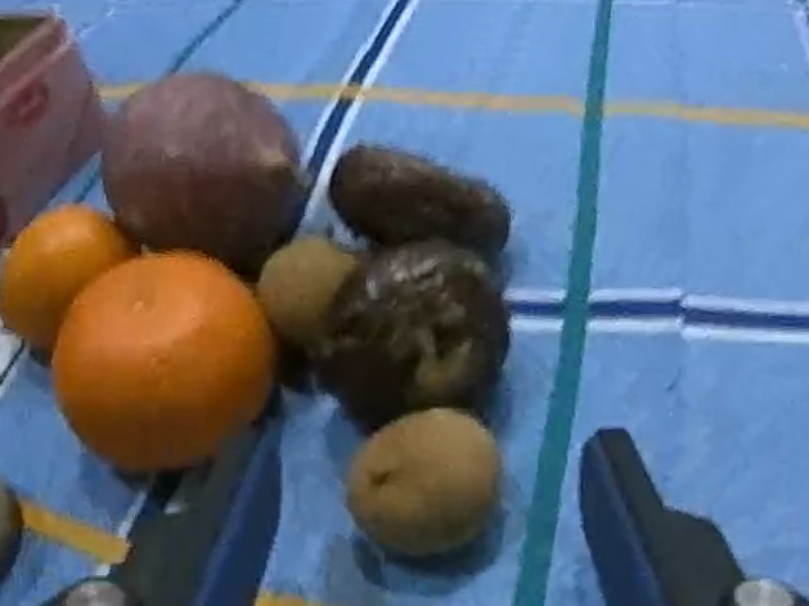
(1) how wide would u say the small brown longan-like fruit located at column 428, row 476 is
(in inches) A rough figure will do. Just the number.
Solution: 1
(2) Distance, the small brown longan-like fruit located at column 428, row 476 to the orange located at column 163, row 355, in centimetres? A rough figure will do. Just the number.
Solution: 5
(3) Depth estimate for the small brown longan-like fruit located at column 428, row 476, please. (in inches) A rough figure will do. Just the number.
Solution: 5
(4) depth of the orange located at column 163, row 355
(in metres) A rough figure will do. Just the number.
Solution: 0.14
